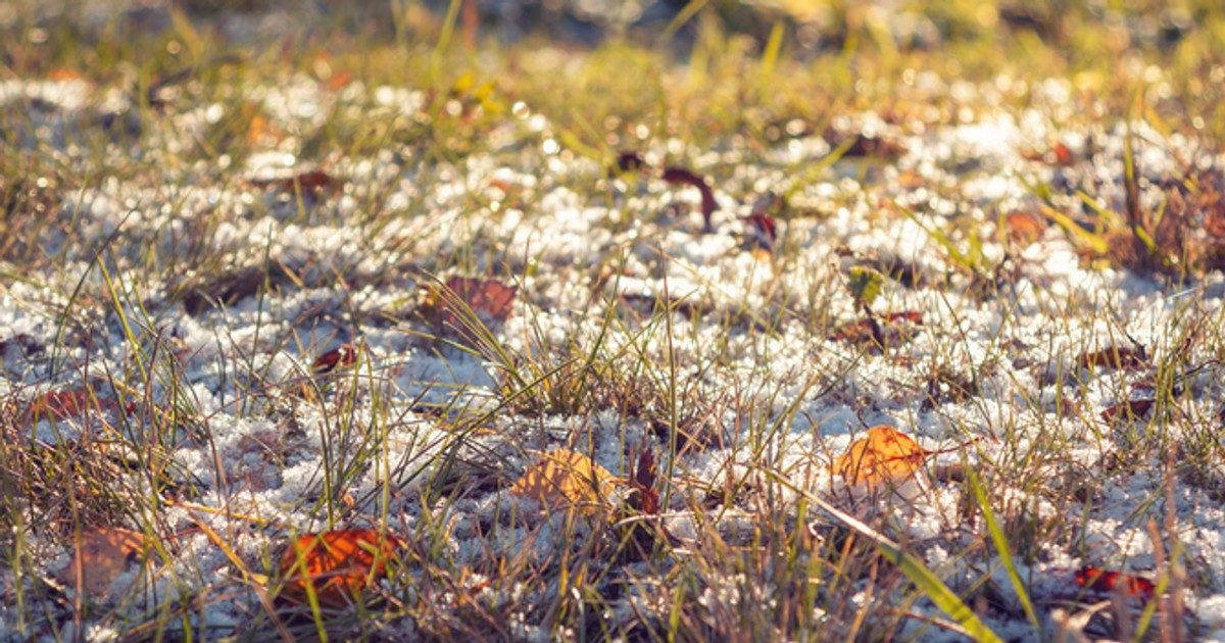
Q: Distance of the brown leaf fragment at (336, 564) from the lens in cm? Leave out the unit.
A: 71.7
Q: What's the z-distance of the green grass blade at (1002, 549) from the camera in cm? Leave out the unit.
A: 65.5
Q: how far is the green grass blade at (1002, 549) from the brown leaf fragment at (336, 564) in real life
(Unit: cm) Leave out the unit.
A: 26.6
